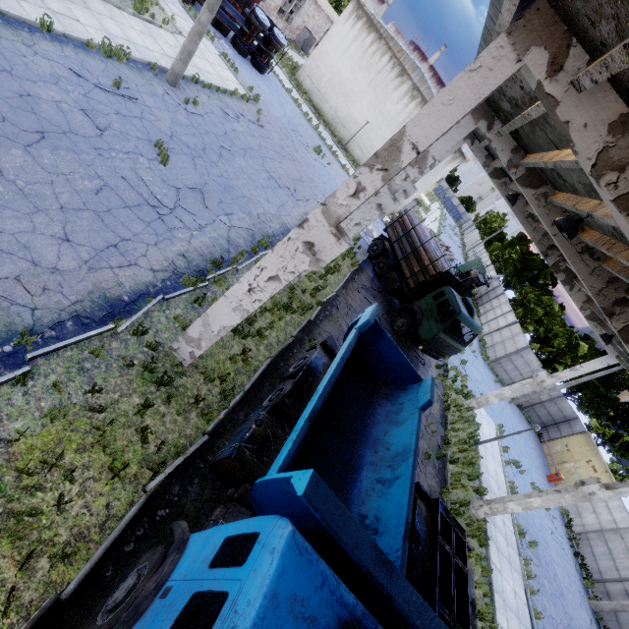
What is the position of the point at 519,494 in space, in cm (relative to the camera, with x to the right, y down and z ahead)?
(831, 732, 1276)

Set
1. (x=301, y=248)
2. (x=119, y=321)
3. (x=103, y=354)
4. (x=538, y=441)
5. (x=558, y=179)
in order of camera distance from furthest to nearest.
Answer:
(x=538, y=441)
(x=558, y=179)
(x=119, y=321)
(x=103, y=354)
(x=301, y=248)

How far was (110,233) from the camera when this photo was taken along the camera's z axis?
762 cm

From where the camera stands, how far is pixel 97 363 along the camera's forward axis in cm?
602

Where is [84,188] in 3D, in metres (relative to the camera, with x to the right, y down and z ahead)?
(-5.65, -3.10, 7.71)

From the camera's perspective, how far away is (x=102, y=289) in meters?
6.72

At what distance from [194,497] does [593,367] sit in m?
19.4

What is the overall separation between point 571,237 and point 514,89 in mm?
2978

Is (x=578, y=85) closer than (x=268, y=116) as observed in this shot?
Yes

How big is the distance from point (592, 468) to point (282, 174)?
1257 inches

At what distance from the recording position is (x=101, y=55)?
10828mm

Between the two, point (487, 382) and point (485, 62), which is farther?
point (487, 382)

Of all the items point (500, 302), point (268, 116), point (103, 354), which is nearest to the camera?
point (103, 354)

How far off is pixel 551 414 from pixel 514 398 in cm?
382

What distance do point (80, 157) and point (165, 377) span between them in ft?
20.4

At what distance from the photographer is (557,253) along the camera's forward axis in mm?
14680

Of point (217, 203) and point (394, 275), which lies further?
point (394, 275)

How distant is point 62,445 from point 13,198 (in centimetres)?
512

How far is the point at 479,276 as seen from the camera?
37.2 m

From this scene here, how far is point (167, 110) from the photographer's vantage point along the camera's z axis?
12.1 meters

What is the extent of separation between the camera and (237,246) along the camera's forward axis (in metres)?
11.0

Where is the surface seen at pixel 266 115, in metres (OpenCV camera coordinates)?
(-3.03, -12.65, 19.98)

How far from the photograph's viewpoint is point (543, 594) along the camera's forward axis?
14.6 m
